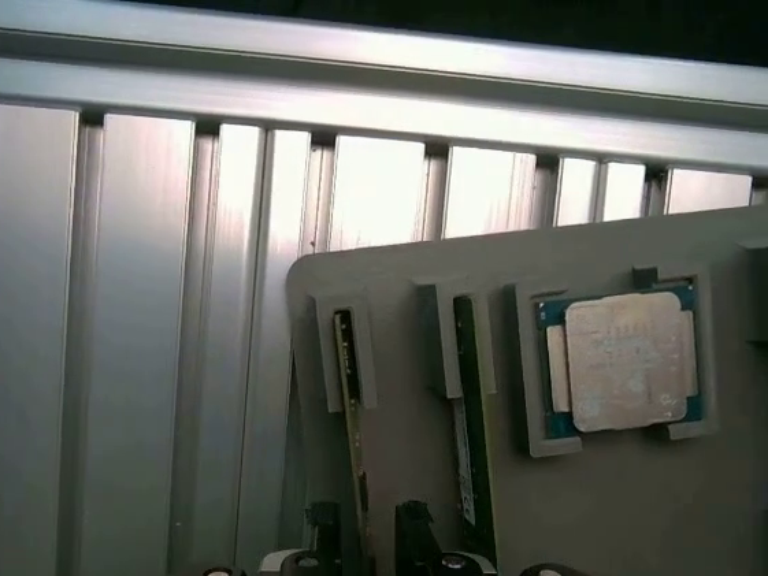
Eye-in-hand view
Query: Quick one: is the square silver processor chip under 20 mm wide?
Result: no
